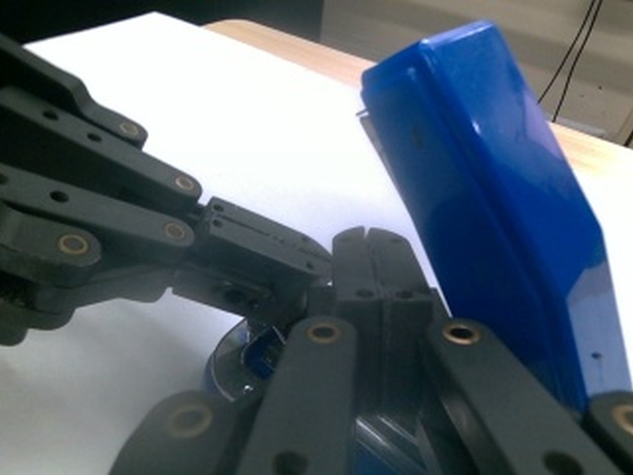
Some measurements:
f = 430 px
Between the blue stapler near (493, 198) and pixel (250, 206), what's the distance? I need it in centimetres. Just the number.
15.7

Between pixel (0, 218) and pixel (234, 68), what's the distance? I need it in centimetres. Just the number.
28.4

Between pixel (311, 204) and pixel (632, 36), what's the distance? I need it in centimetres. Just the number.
122.8

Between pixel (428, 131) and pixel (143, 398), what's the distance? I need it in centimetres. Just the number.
12.2

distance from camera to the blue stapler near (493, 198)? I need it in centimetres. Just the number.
6.5

